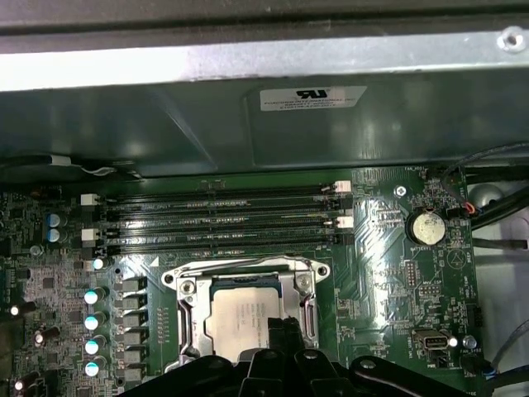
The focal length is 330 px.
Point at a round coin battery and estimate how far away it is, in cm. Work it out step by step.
Pixel: (427, 226)
Opposite edges: (407, 228), (445, 228)
Apparent size = 445 - 407 = 38 px
Actual size ≈ 2.3 cm
Distance = focal length × actual size / apparent size = 330 × 2.3 / 38 = 20.0 cm
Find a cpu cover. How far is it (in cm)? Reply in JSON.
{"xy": [249, 277], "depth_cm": 19.8}
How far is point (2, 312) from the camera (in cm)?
19.7
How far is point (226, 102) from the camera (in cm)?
9.6
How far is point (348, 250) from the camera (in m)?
0.203
